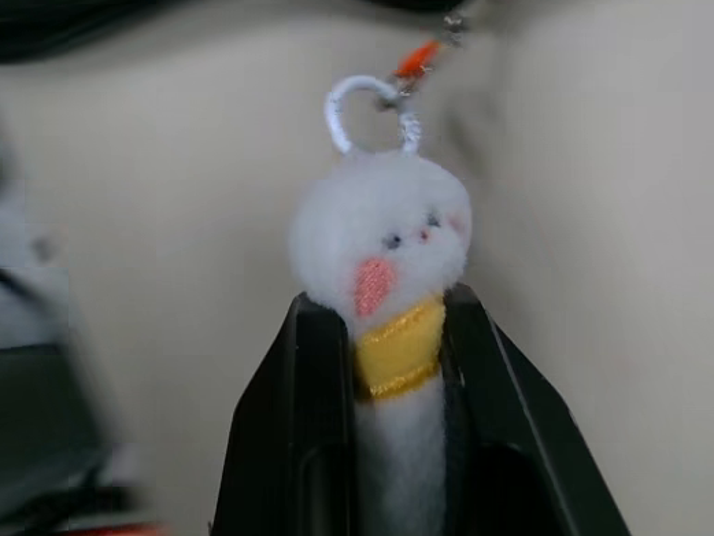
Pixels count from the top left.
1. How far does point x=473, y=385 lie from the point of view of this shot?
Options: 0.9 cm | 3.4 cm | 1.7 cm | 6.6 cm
6.6 cm
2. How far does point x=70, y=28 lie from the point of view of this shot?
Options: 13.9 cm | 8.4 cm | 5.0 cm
13.9 cm
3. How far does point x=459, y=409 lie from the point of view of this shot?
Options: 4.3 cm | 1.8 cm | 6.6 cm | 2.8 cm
6.6 cm
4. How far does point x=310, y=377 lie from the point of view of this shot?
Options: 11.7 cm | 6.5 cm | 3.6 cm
6.5 cm
